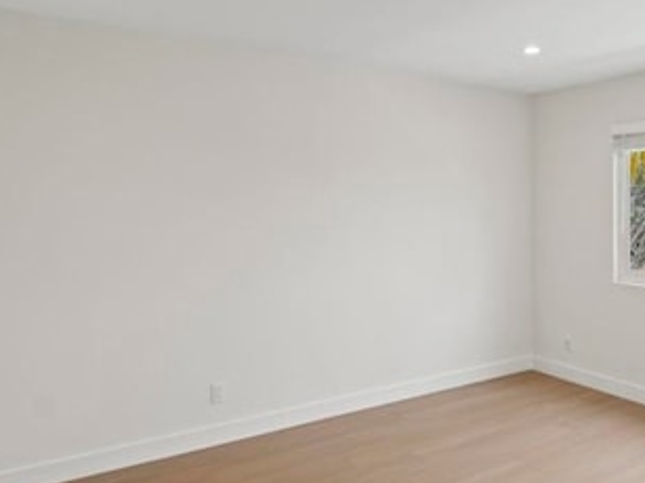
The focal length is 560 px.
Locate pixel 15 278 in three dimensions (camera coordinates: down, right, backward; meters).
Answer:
(0.17, -1.49, -3.35)

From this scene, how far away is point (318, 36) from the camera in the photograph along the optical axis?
3416 millimetres

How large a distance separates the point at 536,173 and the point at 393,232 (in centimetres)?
153

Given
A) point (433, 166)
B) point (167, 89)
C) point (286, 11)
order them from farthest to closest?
1. point (433, 166)
2. point (167, 89)
3. point (286, 11)

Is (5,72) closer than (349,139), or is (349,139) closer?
(5,72)

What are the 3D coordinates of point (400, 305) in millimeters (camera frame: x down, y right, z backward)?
(479, 620, -4258)

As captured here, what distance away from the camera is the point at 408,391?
4.29m

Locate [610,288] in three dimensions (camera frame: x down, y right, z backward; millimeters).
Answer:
(377, 2242, -4012)

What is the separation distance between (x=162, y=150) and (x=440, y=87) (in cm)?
208

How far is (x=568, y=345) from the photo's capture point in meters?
4.42

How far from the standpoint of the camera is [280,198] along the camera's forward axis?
3.86 m

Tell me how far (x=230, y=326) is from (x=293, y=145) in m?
1.22

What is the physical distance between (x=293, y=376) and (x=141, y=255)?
4.04 ft

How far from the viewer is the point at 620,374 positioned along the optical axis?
393 cm

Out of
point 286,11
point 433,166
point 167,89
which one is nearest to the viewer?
point 286,11

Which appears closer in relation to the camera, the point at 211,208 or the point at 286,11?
the point at 286,11

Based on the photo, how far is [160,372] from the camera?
11.9 ft

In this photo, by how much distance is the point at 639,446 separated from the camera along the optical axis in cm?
310

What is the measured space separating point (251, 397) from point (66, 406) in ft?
3.22

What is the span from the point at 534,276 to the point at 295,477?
2.72m

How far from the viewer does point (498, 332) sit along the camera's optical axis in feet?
15.3

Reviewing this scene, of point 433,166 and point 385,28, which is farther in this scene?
point 433,166

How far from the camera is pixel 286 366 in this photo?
12.9 ft
